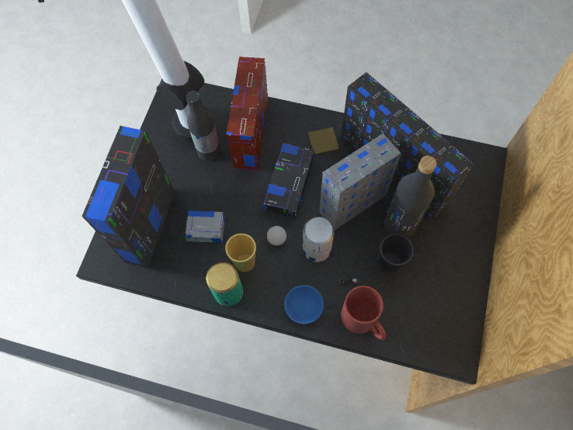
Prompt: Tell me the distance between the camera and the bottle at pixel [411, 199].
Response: 1.09 meters.

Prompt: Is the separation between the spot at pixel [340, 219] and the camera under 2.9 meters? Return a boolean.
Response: True

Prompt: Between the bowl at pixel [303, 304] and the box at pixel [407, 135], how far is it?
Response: 0.43 meters.

